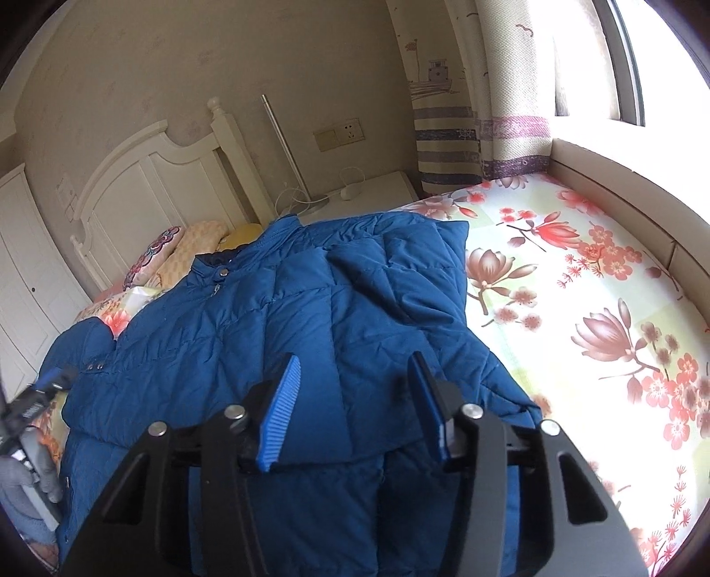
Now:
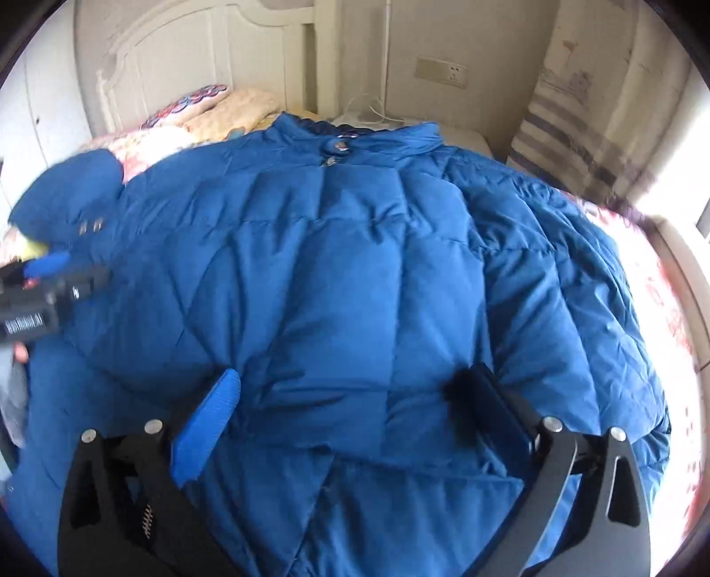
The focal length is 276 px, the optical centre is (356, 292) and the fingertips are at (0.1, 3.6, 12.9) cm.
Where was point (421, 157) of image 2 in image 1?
[270, 256]
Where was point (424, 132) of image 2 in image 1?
[276, 229]
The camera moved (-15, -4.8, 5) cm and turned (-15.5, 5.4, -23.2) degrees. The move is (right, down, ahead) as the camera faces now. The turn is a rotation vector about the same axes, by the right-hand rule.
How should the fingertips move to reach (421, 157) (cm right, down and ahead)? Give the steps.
In image 1: (270, 256)
Lens distortion: too large to triangulate
Depth ~ 24.0 cm
Right of the camera ~ 6.3 cm
Down from the camera ~ -13.2 cm
Offset = (right, down, depth) - fingertips = (6.3, -13.2, 24.0) - (0.1, 3.6, 12.9) = (6.2, -16.8, 11.1) cm
Between the fingers? no
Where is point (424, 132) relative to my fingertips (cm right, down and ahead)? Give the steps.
In image 1: (276, 229)
Lens distortion: too large to triangulate
Depth ~ 25.0 cm
Right of the camera ~ 7.3 cm
Down from the camera ~ -17.0 cm
Offset = (right, down, depth) - fingertips = (7.3, -17.0, 25.0) - (0.1, 3.6, 12.9) = (7.2, -20.6, 12.1) cm
Between the fingers? no
